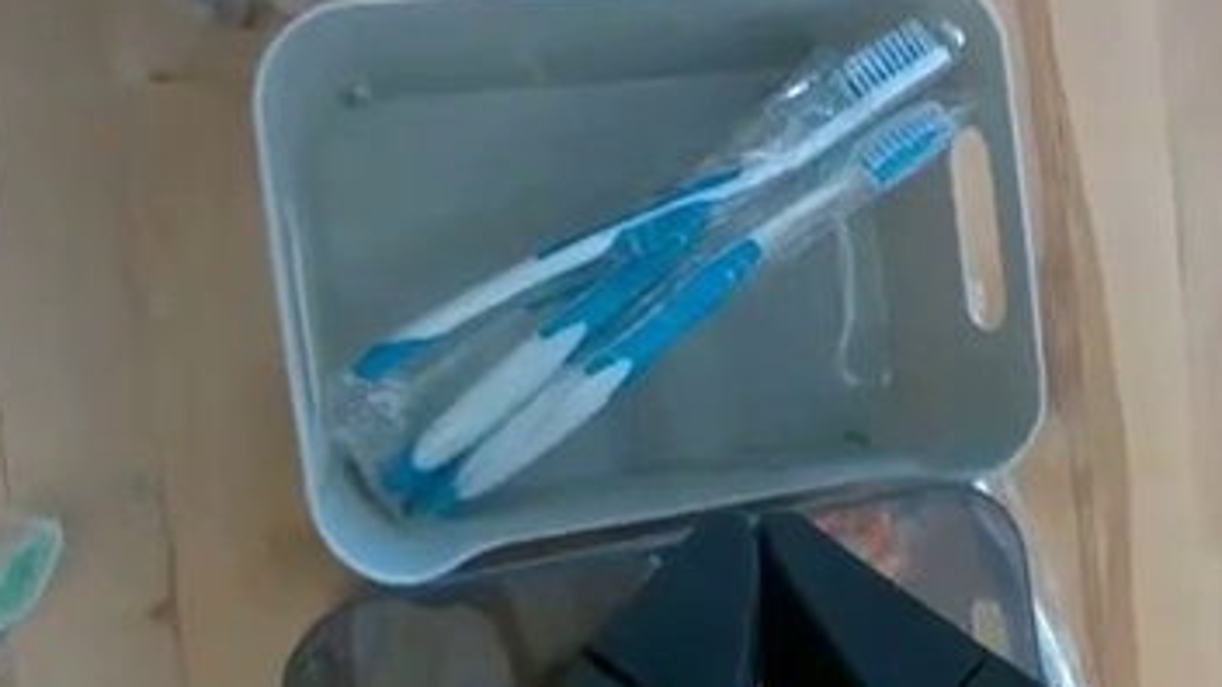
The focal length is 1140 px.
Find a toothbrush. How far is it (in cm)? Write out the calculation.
Position in the image: (897, 150)
Opposite edges: (435, 499), (951, 111)
Size in the image = √((951 − 435)² + (499 − 111)²) = 646 px
Actual size ≈ 17.8 cm
Distance from the camera = focal length × actual size ÷ size in the image = 1140 × 17.8 ÷ 646 = 31.4 cm
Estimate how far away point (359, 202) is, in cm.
33.7
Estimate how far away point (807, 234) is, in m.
0.32
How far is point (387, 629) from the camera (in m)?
0.27
